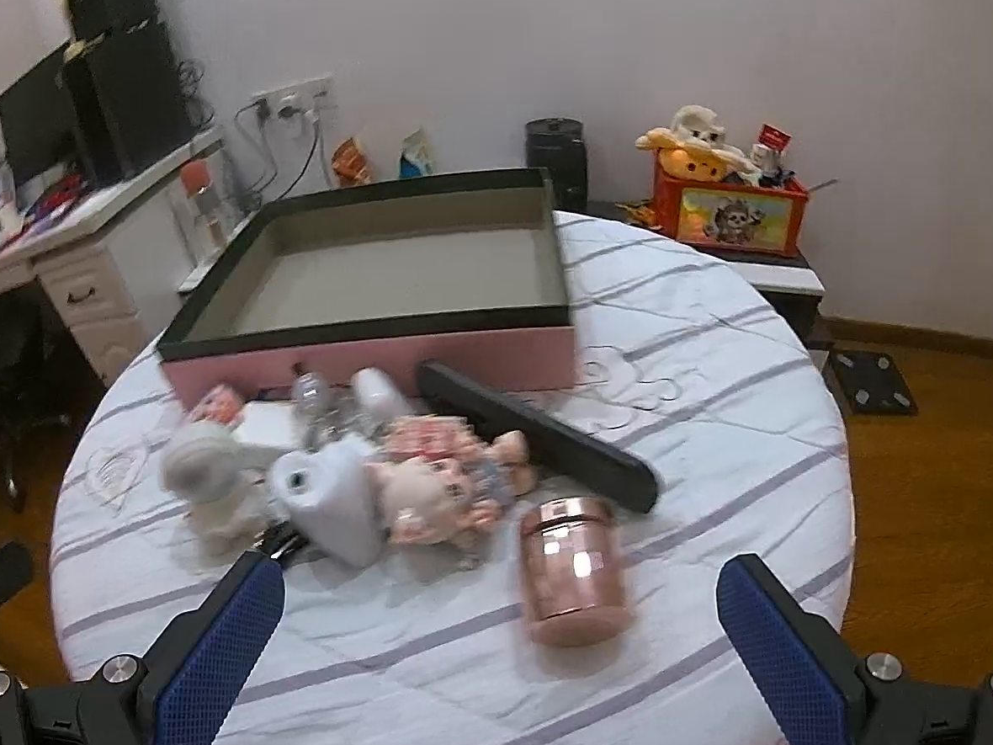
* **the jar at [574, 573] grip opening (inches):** 1.6
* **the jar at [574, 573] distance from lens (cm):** 19.2
